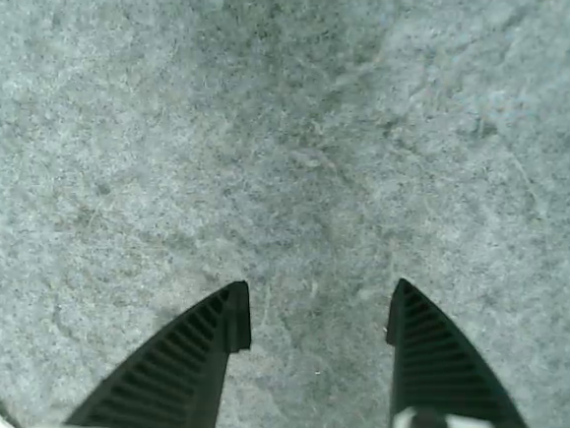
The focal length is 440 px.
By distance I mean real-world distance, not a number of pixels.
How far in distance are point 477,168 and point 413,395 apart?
14.0 cm

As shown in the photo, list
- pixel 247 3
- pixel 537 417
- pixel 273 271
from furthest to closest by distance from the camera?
1. pixel 537 417
2. pixel 273 271
3. pixel 247 3

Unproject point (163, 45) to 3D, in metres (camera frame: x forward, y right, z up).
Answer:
(0.183, -0.050, 0.069)

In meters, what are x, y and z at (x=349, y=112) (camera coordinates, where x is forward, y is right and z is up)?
(0.192, 0.028, 0.043)

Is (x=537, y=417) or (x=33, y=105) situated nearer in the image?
(x=33, y=105)

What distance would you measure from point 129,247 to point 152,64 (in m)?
0.083

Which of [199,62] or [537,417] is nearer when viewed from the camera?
[199,62]

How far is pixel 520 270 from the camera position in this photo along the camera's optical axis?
213mm

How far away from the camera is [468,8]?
18.2 cm

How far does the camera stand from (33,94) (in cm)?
18.8

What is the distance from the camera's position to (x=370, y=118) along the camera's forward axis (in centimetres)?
19.3

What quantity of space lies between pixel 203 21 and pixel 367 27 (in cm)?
6.7

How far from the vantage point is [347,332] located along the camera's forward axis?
22.1 cm

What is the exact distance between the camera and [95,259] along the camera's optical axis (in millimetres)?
208

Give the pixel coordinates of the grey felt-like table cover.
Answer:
(257,134)

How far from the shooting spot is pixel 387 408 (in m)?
0.232

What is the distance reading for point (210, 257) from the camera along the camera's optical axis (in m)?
0.208

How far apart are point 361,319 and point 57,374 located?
0.517ft
